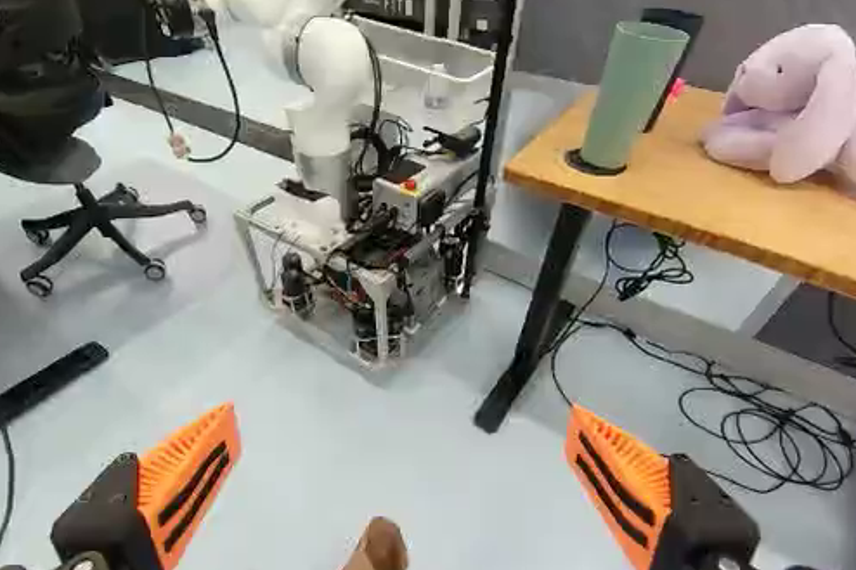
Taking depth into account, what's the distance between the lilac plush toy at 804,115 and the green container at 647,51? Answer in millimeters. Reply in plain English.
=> Going straight from the lilac plush toy at 804,115 to the green container at 647,51 covers 227 mm.
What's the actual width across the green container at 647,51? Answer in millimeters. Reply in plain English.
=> The width across the green container at 647,51 works out to 74 mm.
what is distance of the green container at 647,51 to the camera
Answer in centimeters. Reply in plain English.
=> From the lens, the green container at 647,51 is about 48.6 cm away.
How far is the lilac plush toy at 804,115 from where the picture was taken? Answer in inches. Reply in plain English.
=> Looking through the camera, the lilac plush toy at 804,115 is about 19.9 in away.
